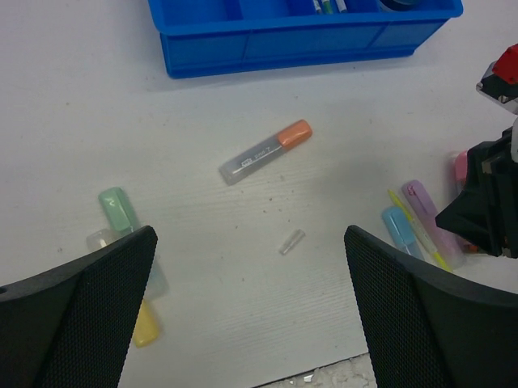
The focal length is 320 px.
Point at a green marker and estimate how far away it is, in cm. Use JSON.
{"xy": [116, 205], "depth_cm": 30.9}
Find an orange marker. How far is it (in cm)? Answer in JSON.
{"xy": [269, 149], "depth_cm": 35.4}
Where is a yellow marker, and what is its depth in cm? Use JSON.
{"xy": [419, 232], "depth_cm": 38.7}
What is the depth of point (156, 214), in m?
0.329
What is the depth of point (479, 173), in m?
0.255
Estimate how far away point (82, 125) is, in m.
0.331
